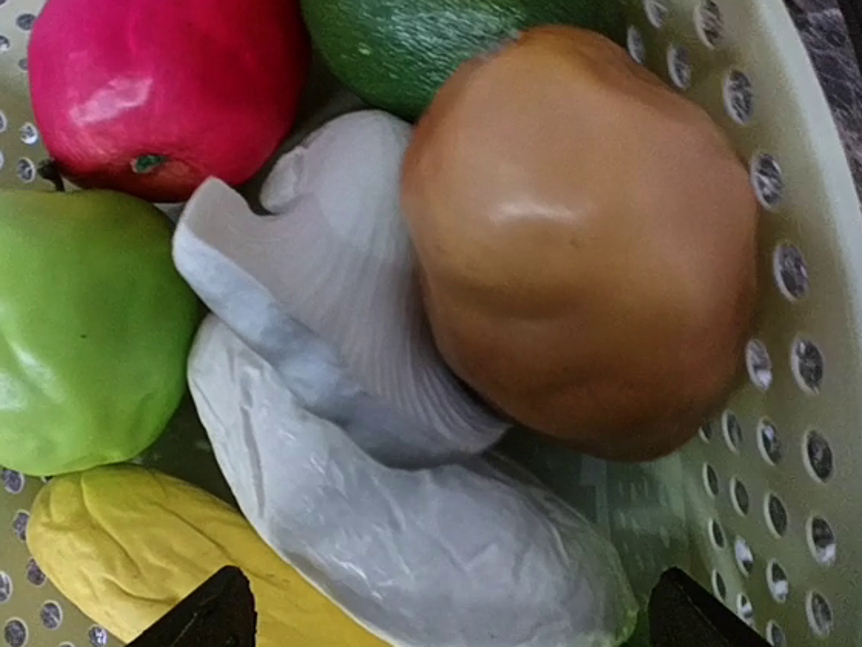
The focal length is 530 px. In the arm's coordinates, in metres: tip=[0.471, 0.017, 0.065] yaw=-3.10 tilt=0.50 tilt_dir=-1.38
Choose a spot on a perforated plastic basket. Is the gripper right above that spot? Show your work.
Perforated plastic basket: pixel (778, 507)
Where the gripper would land: (452, 602)
Error right in the picture ≈ 0.063 m
Error up in the picture ≈ 0.017 m
Picture right, in the arm's axes = (cos(yaw), sin(yaw)) = (cos(-3.10), sin(-3.10)) = (-0.999, -0.042)
Picture up, in the arm's axes = (-sin(yaw), cos(yaw)) = (0.042, -0.999)
Move = error right × picture right + error up × picture up = 0.063 × (-0.999, -0.042) + 0.017 × (0.042, -0.999) = (-0.062, -0.020) m
New position = tip + move = (0.471, 0.017) + (-0.062, -0.020) = (0.409, -0.003) m
Length of the move = √((-0.062)² + (-0.020)²) = 0.065 m
Lined up (within 0.02 m)? 0.065 ≥ 0.02, so no
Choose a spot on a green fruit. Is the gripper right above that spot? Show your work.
Green fruit: pixel (83, 304)
Where the gripper would land: (452, 602)
Error right in the picture ≈ -0.073 m
Error up in the picture ≈ 0.058 m
Picture right, in the arm's axes = (cos(yaw), sin(yaw)) = (cos(-3.10), sin(-3.10)) = (-0.999, -0.042)
Picture up, in the arm's axes = (-sin(yaw), cos(yaw)) = (0.042, -0.999)
Move = error right × picture right + error up × picture up = -0.073 × (-0.999, -0.042) + 0.058 × (0.042, -0.999) = (0.075, -0.055) m
New position = tip + move = (0.471, 0.017) + (0.075, -0.055) = (0.546, -0.038) m
Length of the move = √(0.075² + (-0.055)²) = 0.093 m
Lined up (within 0.02 m)? 0.093 ≥ 0.02, so no
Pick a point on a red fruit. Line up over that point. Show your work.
Red fruit: pixel (168, 68)
Where the gripper would land: (452, 602)
Error right in the picture ≈ -0.057 m
Error up in the picture ≈ 0.106 m
Picture right, in the arm's axes = (cos(yaw), sin(yaw)) = (cos(-3.10), sin(-3.10)) = (-0.999, -0.042)
Picture up, in the arm's axes = (-sin(yaw), cos(yaw)) = (0.042, -0.999)
Move = error right × picture right + error up × picture up = -0.057 × (-0.999, -0.042) + 0.106 × (0.042, -0.999) = (0.061, -0.104) m
New position = tip + move = (0.471, 0.017) + (0.061, -0.104) = (0.532, -0.087) m
Length of the move = √(0.061² + (-0.104)²) = 0.121 m
Lined up already (within 0.02 m)? 0.121 ≥ 0.02, so no
